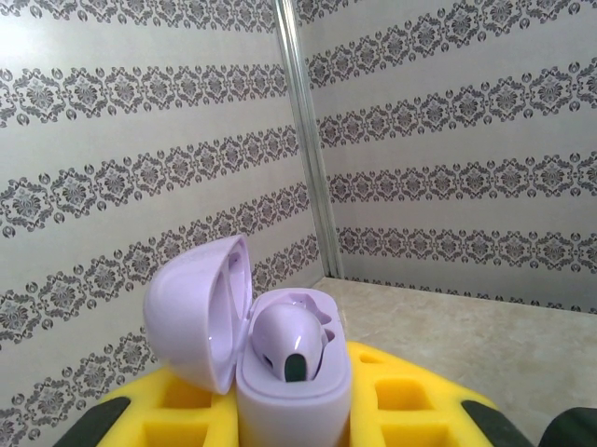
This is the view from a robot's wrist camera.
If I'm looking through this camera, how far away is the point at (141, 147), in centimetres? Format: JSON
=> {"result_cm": 59.4}
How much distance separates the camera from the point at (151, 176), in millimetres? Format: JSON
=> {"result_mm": 607}
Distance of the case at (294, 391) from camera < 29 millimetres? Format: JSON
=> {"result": false}
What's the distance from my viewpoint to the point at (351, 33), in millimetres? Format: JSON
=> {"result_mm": 733}
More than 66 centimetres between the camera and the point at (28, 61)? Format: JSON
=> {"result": false}
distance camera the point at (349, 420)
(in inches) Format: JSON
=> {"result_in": 2.4}
